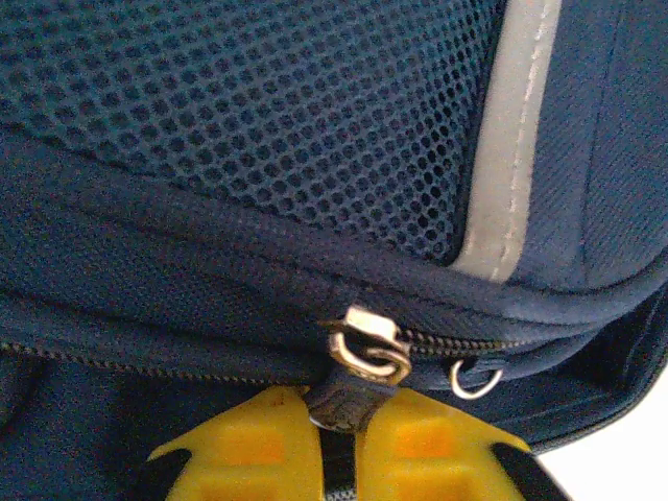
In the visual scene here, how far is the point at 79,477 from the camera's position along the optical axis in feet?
0.32

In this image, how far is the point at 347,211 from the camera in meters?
0.07

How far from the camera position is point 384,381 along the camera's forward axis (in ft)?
0.24

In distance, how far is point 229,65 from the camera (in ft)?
0.21

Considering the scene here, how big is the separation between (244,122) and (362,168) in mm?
21

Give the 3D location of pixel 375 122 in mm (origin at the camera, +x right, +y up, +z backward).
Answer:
(7, 23, -73)

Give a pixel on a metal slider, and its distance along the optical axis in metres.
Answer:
[365, 339], 0.071 metres

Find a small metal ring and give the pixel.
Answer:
(478,378)

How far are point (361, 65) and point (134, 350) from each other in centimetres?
6.3

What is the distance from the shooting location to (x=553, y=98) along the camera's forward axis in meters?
0.08

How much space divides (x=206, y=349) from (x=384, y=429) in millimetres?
34

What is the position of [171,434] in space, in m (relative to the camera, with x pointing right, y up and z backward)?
(-0.039, -0.044, -0.098)

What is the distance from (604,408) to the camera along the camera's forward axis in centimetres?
12.5

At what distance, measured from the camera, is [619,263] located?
8.3 centimetres

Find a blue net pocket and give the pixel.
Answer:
(261, 104)

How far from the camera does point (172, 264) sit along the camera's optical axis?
0.206 feet

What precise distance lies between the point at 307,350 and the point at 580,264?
0.184 feet
